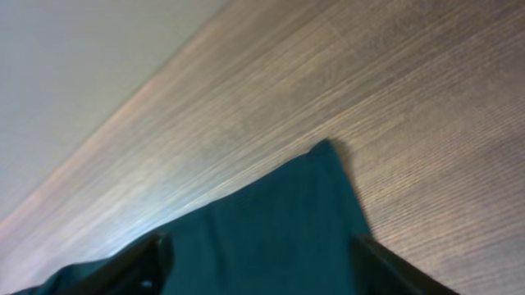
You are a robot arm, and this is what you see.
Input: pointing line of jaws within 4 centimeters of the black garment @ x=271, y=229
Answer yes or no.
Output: No
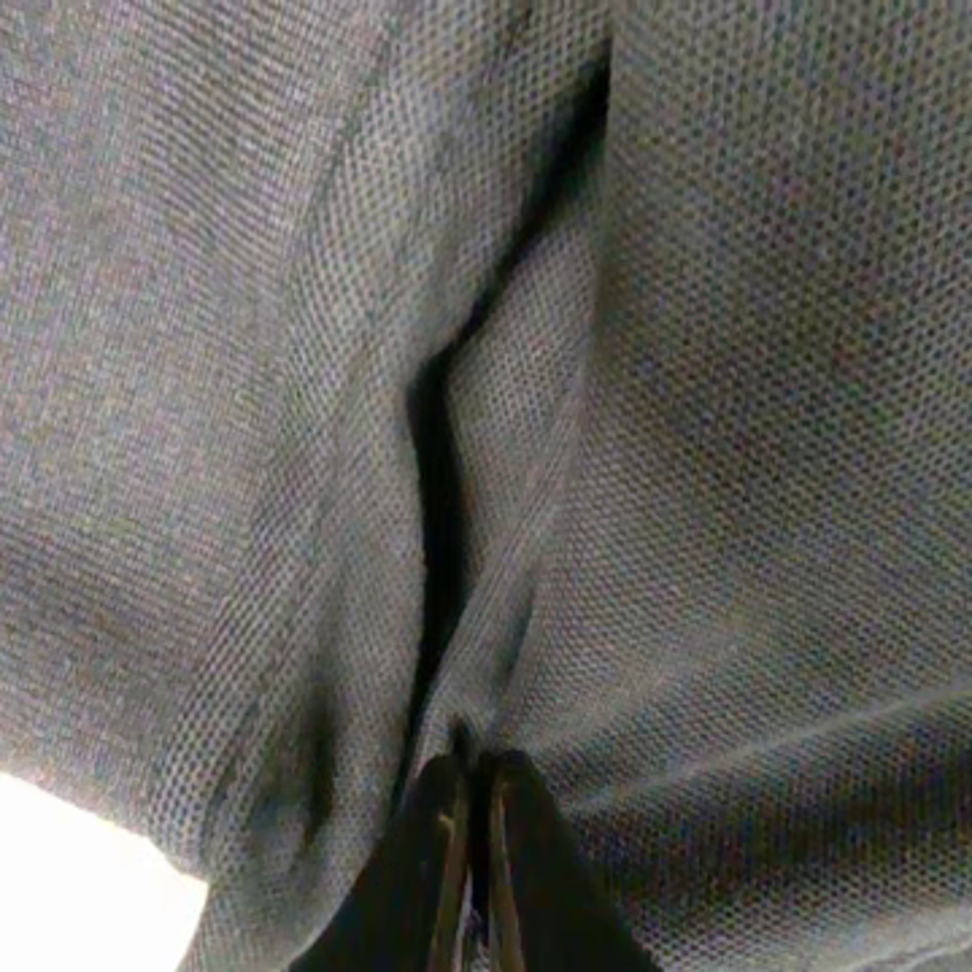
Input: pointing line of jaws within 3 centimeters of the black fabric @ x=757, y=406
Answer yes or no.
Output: No
